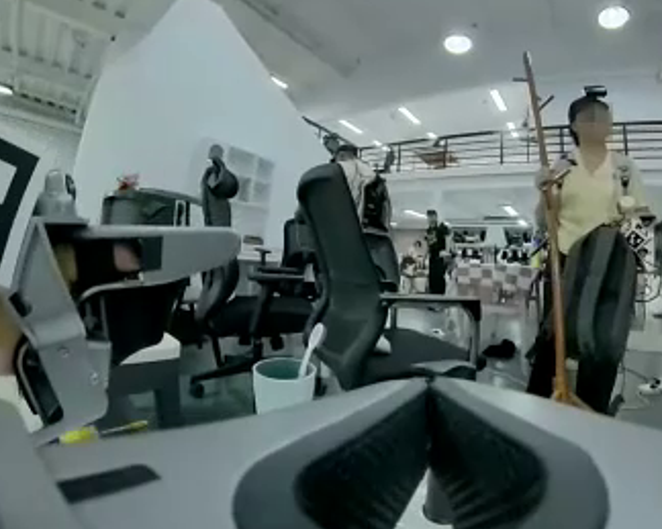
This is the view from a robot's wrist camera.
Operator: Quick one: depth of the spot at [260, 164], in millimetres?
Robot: roughly 3904 millimetres
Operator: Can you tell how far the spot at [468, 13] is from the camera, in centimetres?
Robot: roughly 424.0 centimetres
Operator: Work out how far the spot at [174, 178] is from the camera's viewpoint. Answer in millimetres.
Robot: roughly 3164 millimetres
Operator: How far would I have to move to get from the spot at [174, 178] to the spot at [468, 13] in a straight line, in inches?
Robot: roughly 222.7 inches
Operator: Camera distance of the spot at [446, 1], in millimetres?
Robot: roughly 4144 millimetres
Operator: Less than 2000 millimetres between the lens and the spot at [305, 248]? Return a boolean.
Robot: false
